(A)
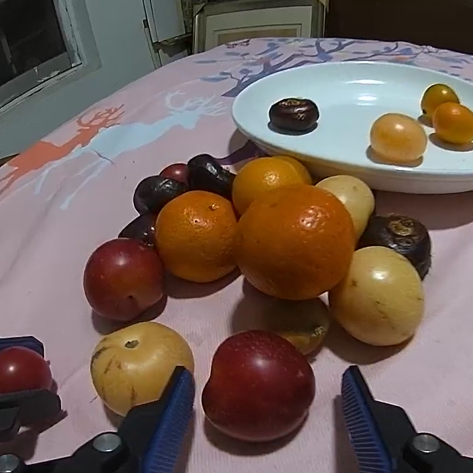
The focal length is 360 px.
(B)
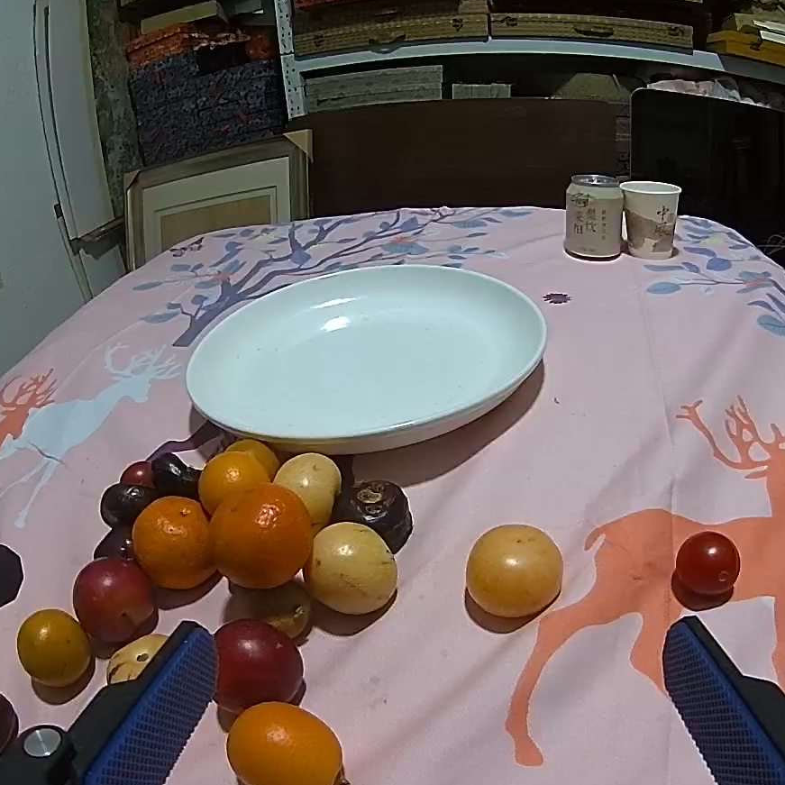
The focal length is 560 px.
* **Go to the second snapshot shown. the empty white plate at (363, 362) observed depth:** 16 in
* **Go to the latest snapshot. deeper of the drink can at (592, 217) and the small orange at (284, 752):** the drink can
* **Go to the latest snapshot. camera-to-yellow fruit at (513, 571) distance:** 9 in
